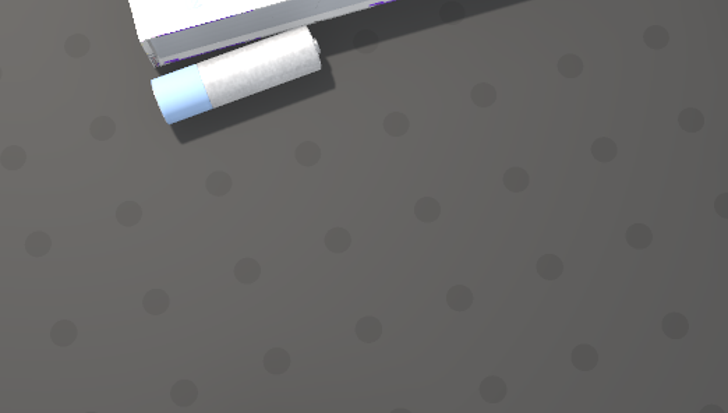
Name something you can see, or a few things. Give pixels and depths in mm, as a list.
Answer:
- battery [236, 74]: 337 mm

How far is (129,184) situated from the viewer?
0.34 metres

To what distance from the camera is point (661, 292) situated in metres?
0.33

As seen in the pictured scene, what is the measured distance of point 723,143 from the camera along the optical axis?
1.125 feet

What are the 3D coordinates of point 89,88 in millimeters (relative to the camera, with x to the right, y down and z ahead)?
(-85, -37, 352)

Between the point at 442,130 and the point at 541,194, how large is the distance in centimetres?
3.6

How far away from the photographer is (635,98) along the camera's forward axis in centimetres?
34.7

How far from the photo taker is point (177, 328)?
1.093 feet

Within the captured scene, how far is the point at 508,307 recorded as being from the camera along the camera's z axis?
1.091 feet

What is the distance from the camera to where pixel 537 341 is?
330 millimetres

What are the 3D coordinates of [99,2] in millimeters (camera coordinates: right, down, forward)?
(-83, -64, 359)

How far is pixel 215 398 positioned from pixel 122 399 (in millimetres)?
27

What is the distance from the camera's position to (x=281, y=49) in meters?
0.34

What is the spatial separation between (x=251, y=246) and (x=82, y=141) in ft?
0.20
